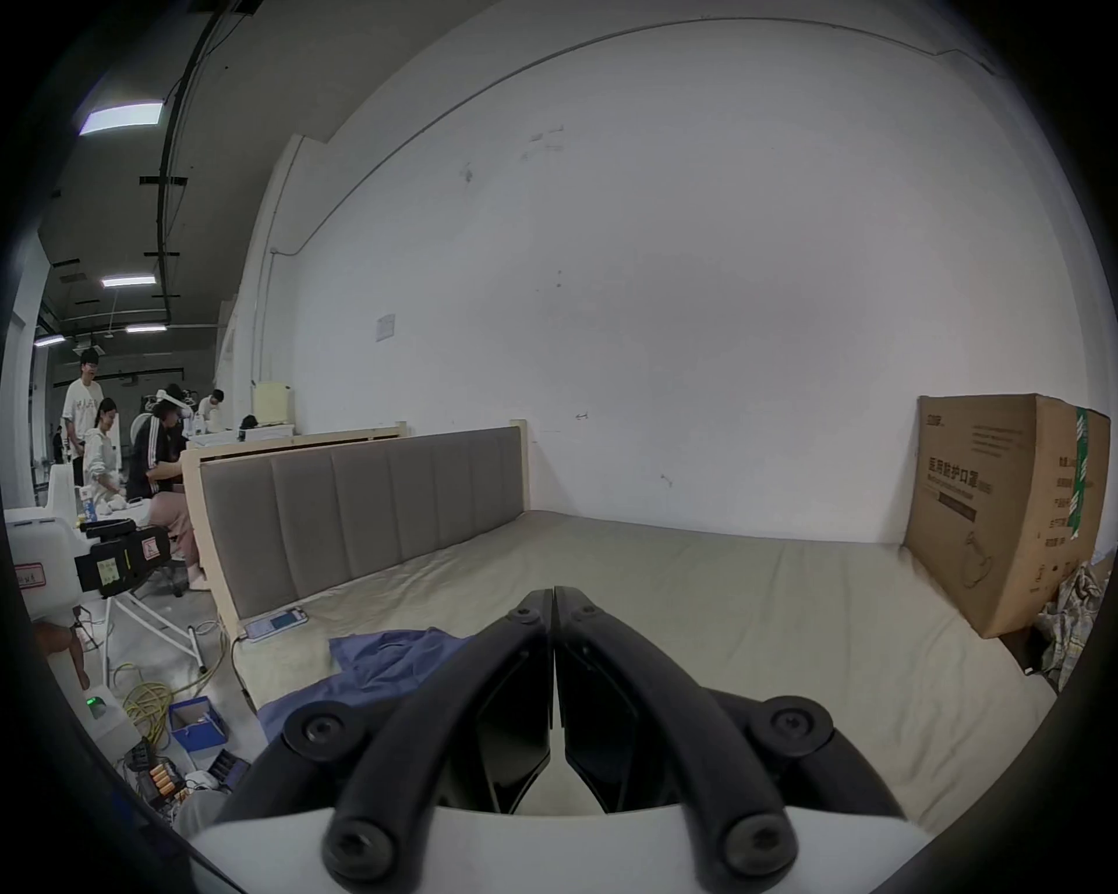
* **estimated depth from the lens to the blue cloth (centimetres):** 42.6
